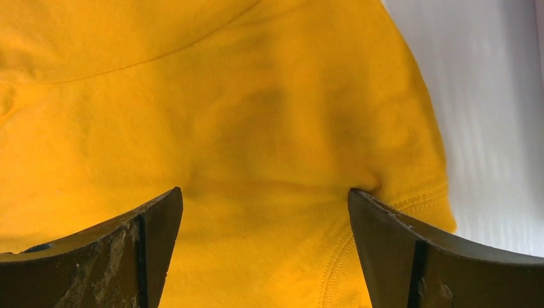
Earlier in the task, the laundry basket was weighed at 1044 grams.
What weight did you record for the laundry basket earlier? 1044 grams
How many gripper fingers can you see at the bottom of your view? I can see two gripper fingers.
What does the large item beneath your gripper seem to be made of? It seems to be made of soft fabric.
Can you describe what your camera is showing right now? My two dark gripper fingers are above a wrinkled yellow-orange piece of fabric with stitched seams, lying on a pale surface.
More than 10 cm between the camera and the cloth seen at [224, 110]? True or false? true
